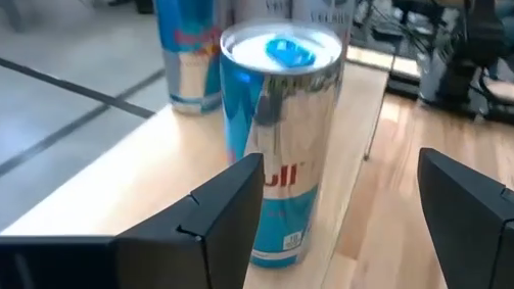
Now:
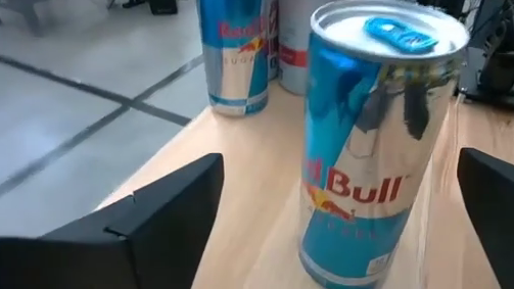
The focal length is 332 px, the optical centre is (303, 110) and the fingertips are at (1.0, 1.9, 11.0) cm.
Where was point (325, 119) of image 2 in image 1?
[234, 118]
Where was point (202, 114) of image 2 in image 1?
[162, 112]
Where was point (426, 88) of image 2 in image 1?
[307, 94]
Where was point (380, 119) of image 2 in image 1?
[276, 118]
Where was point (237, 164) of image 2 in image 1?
[188, 156]
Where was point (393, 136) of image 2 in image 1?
[288, 132]
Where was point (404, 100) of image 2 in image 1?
[289, 104]
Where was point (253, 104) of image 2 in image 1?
[208, 103]
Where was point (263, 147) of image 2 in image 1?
[215, 140]
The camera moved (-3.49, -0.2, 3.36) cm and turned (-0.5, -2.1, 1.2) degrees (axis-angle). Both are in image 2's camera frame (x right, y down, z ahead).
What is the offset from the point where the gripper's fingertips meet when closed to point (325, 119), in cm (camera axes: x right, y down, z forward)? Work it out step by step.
In image 1: (234, 118)
Lens distortion: small
With the camera's turn undone = (234, 118) rotated by (0.5, 2.1, -1.2) degrees = (247, 116)
Parallax in x = 247 - 325 = -78 px
Pixels from centre = 247 - 303 = -56 px
Depth = (focal length × move right - pixels from centre × move ahead) / parallax = (332 × (-3.49) - (-56) × 3.36) / (-78) = (-1158.68 - (-188.16)) / (-78) = -970.52 / (-78) = 12.4 cm
Right of the camera = (x - centre x) × depth / focal length = (325 - 303) × 12.4 / 332 = 0.8 cm
Down from the camera = (y - centre y) × depth / focal length = (119 - 110) × 12.4 / 332 = 0.3 cm
From the fingertips = (right, down, depth) - fingertips = (0.8, 0.3, 12.4) - (1.0, 1.9, 11.0) = (-0.2, -1.6, 1.4) cm
Between the fingers? no
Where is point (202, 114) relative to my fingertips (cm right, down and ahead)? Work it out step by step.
In image 1: (162, 112)
Lens distortion: small
With the camera's turn undone = (162, 112) rotated by (0.5, 2.1, -1.2) degrees = (176, 112)
Parallax in x = 176 - 202 = -26 px
Pixels from centre = 176 - 303 = -127 px
Depth = (focal length × move right - pixels from centre × move ahead) / parallax = (332 × (-3.49) - (-127) × 3.36) / (-26) = (-1158.68 - (-426.72)) / (-26) = -731.96 / (-26) = 28.2 cm
Right of the camera = (x - centre x) × depth / focal length = (202 - 303) × 28.2 / 332 = -8.6 cm
Down from the camera = (y - centre y) × depth / focal length = (114 - 110) × 28.2 / 332 = 0.3 cm
From the fingertips = (right, down, depth) - fingertips = (-8.6, 0.3, 28.2) - (1.0, 1.9, 11.0) = (-9.6, -1.6, 17.2) cm
Between the fingers? no
